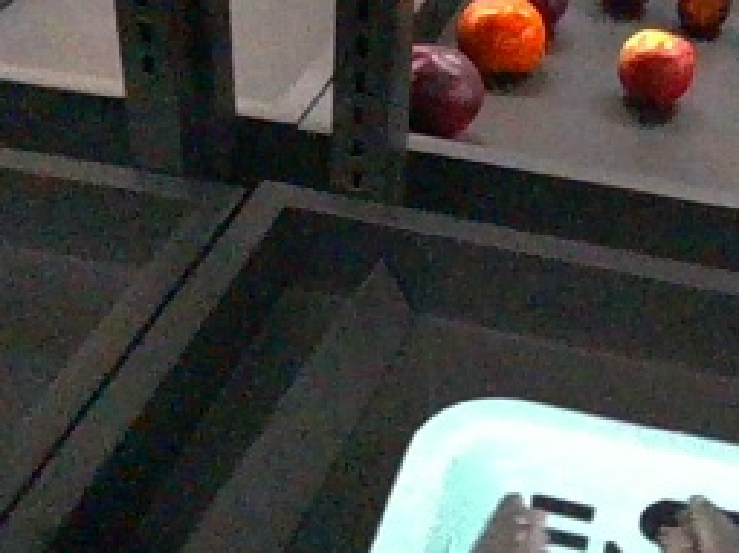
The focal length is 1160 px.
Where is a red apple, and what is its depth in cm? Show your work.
Position in the image: (653, 59)
Edge pixels: (643, 105), (667, 33)
Apparent size = sqrt((667 - 643)^2 + (105 - 33)^2) = 76 px
True size ≈ 7.3 cm
Distance from the camera = focal length * true size / apparent size = 1160 * 7.3 / 76 = 111.4 cm
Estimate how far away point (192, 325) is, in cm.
68.8
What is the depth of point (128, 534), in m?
0.64
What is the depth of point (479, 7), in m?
1.18
